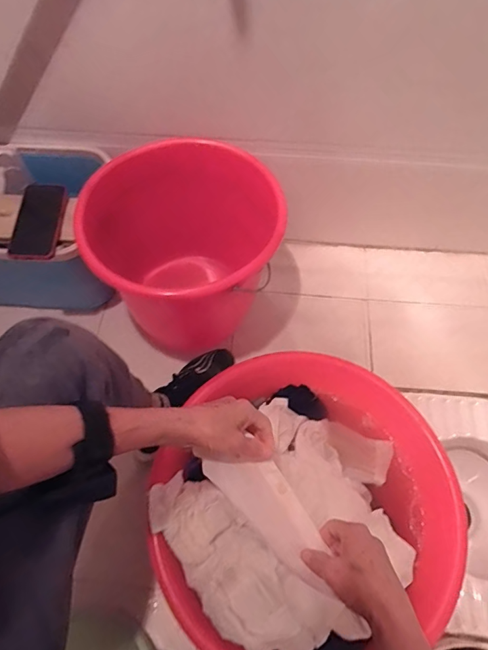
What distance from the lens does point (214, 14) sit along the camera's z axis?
644 millimetres

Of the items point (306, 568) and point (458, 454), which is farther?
point (458, 454)

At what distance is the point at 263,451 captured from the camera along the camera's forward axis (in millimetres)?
504

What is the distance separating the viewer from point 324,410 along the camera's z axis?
0.822 metres

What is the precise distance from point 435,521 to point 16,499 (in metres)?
0.621

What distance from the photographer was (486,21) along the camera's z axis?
2.121 feet

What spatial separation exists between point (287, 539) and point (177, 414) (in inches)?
7.42

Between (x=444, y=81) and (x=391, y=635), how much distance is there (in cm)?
80.4

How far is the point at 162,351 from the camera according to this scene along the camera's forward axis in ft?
3.033

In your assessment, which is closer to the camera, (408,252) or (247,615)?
(247,615)

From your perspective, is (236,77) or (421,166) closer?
(236,77)

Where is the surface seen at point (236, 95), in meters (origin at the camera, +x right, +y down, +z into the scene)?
(-0.013, -0.429, 0.783)

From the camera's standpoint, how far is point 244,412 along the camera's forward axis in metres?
0.483

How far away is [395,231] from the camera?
3.367ft

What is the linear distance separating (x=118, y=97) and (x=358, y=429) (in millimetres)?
765

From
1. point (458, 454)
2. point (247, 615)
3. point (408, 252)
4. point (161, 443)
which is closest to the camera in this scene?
point (161, 443)

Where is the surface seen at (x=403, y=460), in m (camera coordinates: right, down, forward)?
(0.280, 0.238, 0.768)

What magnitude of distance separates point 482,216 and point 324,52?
0.514m

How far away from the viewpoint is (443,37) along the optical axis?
0.680 m

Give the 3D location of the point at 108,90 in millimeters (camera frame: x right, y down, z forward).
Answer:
(-253, -437, 775)

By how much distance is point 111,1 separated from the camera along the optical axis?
0.624 metres

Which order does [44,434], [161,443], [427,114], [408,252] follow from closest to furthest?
[44,434] < [161,443] < [427,114] < [408,252]

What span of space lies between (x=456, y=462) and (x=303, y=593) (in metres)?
0.572
